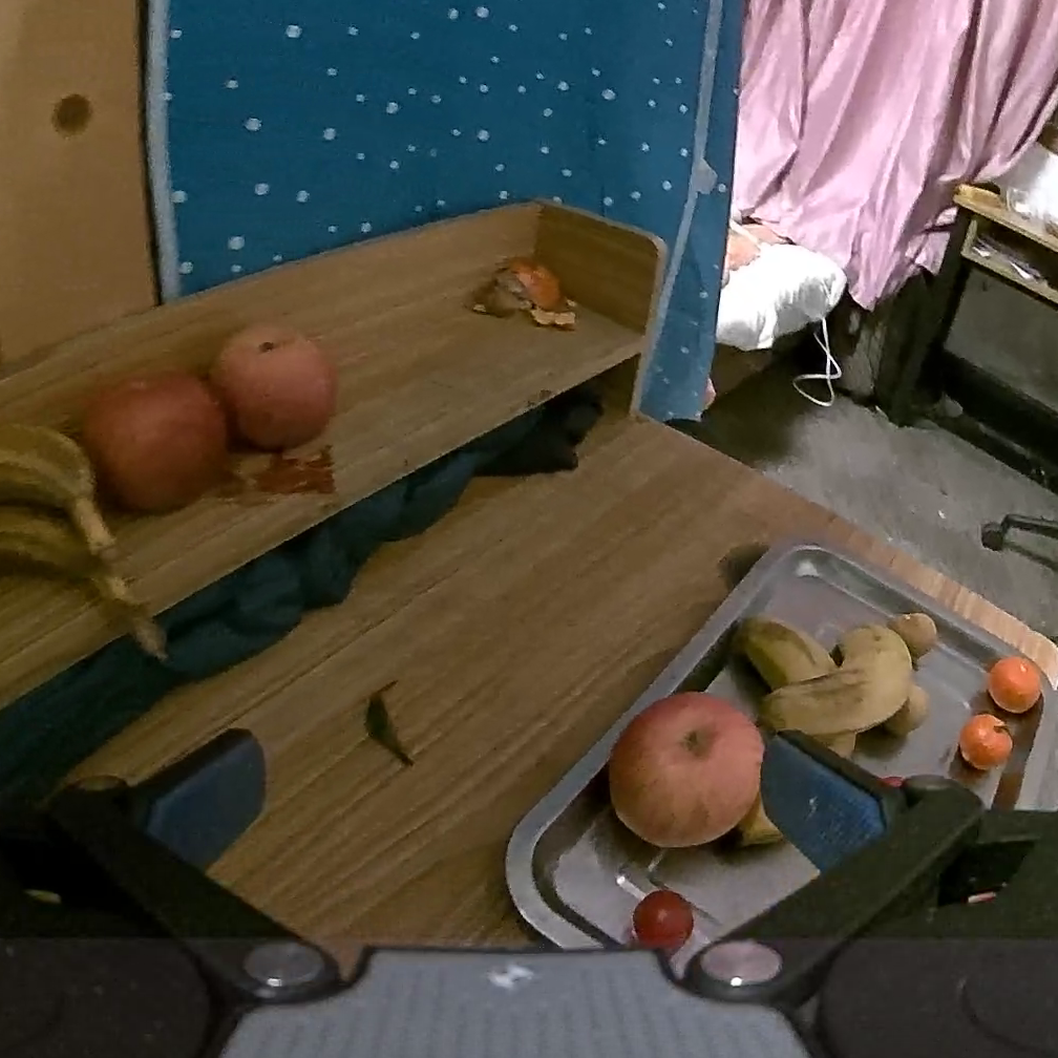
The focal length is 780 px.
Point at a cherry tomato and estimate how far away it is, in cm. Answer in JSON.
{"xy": [661, 913], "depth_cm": 27.2}
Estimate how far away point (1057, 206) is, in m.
1.73
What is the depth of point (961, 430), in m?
2.12
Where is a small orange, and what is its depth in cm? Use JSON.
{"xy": [1017, 685], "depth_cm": 36.7}
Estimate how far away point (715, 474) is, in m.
0.53
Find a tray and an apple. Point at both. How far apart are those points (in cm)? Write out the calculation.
Tray: at (579, 870), depth ≈ 30.2 cm
Apple: at (684, 766), depth ≈ 28.7 cm
Difference across the image ≈ 6.2 cm
Depth difference = 30.2 − 28.7 = 1.5 cm
Straight-line distance = √(difference across the image² + depth difference²) = √(6.2² + 1.5²) = 6.4 cm
